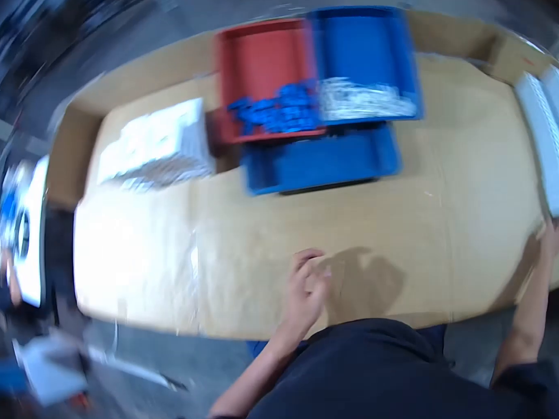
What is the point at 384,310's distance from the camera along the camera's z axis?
47.5cm

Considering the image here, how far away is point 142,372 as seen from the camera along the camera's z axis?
4.115 feet

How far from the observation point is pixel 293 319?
1.368 feet

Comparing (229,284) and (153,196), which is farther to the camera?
(153,196)

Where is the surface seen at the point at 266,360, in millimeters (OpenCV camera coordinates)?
(-30, 270, 393)

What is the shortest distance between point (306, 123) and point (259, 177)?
0.555 feet

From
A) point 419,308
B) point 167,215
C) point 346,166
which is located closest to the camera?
point 419,308

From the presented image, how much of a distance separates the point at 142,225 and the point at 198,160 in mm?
289

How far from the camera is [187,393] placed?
1187mm

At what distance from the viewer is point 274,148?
59.6 centimetres

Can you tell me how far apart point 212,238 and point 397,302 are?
1.498 ft

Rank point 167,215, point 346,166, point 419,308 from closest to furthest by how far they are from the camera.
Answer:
point 419,308 → point 346,166 → point 167,215

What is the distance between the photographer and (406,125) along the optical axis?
21.49 inches

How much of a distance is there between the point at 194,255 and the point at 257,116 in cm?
37.3

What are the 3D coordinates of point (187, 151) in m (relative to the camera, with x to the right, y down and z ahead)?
(-0.206, -0.127, 0.519)

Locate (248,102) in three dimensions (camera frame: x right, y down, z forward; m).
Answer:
(-0.078, -0.254, 0.560)

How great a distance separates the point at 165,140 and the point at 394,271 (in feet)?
1.872

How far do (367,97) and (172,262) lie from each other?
2.084 ft

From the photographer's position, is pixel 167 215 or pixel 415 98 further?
pixel 167 215

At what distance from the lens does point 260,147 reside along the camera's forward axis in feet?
1.967

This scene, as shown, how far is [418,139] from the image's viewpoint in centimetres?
54.5

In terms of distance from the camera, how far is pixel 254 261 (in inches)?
22.51
